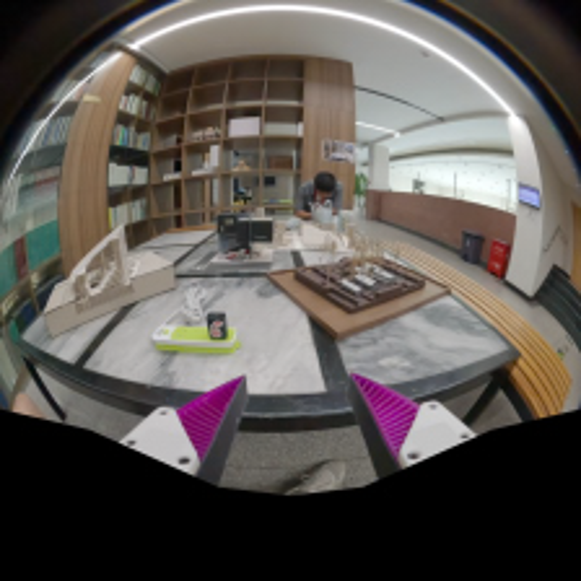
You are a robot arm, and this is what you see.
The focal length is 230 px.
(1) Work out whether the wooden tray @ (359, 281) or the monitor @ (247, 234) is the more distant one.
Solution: The monitor.
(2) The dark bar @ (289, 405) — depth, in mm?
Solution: Approx. 332mm.
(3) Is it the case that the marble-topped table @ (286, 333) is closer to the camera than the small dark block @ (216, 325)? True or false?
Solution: False.
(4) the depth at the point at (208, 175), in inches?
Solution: Approx. 106.5in.
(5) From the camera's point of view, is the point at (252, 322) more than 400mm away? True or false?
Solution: True.
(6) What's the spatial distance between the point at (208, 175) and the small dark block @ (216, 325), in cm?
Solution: Approx. 298.2cm.
